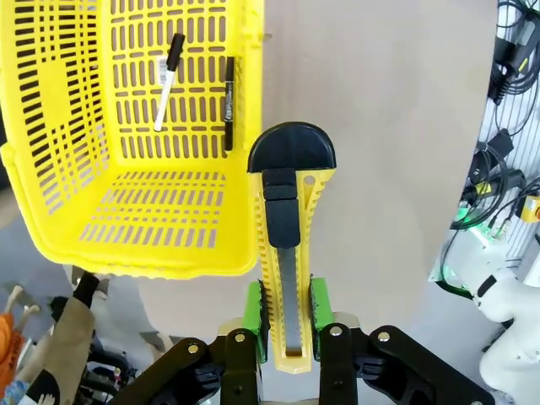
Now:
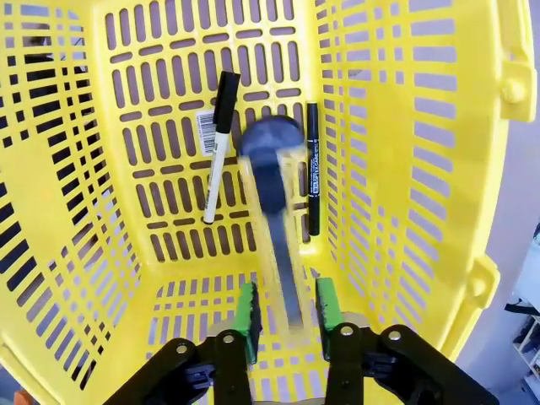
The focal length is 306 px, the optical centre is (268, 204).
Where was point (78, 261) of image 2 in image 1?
[68, 136]
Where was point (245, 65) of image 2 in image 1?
[190, 30]
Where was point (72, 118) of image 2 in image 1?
[82, 53]
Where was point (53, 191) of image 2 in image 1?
[63, 91]
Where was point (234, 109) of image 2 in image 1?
[180, 56]
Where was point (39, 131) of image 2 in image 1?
[61, 57]
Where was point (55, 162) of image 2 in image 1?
[67, 76]
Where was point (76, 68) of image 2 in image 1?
[88, 24]
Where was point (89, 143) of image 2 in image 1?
[90, 69]
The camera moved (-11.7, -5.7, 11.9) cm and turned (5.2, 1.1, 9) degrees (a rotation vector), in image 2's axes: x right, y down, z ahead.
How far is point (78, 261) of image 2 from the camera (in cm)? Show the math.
In image 1: (68, 136)
Lens distortion: too large to triangulate
Estimated depth: about 18.9 cm
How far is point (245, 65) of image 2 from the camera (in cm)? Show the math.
In image 1: (190, 30)
Lens distortion: too large to triangulate
Estimated depth: about 23.5 cm
